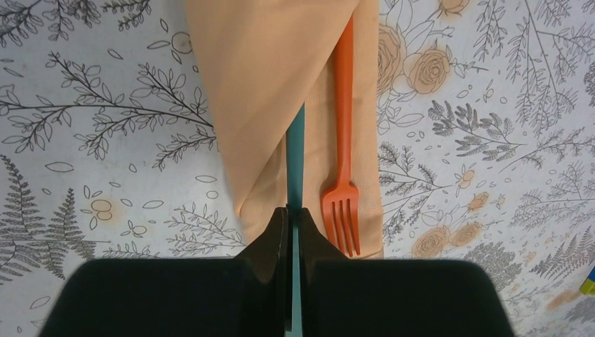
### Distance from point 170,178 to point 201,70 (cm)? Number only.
6.4

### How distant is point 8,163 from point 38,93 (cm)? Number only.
3.7

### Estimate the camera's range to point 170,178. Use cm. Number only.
16.0

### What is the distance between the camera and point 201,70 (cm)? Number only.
12.5

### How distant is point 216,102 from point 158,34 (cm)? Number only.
3.7

